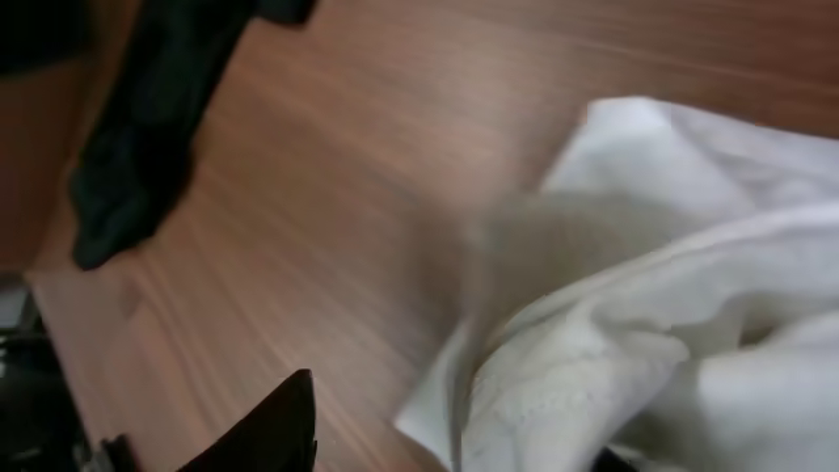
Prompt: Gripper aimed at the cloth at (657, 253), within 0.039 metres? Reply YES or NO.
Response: NO

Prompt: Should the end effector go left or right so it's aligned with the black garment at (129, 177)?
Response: left

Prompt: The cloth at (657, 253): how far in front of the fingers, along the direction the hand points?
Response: ~0.075 metres

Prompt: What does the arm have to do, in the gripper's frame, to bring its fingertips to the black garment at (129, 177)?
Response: 0.249 metres left, 0.035 metres down and 0.278 metres forward

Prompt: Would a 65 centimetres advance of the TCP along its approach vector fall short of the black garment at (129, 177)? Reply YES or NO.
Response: NO

